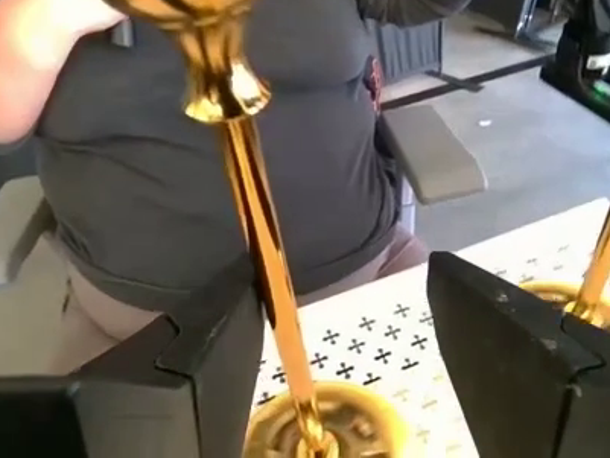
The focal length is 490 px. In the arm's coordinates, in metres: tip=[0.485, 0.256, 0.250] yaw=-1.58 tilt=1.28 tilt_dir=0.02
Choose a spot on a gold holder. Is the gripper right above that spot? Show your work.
Gold holder: pixel (283, 314)
Where the gripper would land: (361, 443)
Error right in the image ≈ -0.016 m
Error up in the image ≈ -0.012 m (measured in the arm's xy plane; from this camera angle, the point appears above the landing spot)
Image right, in the arm's axes = (cos(yaw), sin(yaw)) = (cos(-1.58), sin(-1.58)) = (-0.009, -1.000)
Image up, in the arm's axes = (-sin(yaw), cos(yaw)) = (1.000, -0.009)
Move = error right * image right + error up * image up = -0.016 * (-0.009, -1.000) + (-0.012) * (1.000, -0.009) = (-0.012, 0.016) m
Target = tip + move = (0.485, 0.256) + (-0.012, 0.016) = (0.473, 0.272) m
Length of the move = sqrt((-0.012)^2 + 0.016^2) = 0.02000 m
Lined up (within 0.02 m)? 0.02000 >= 0.02, so no
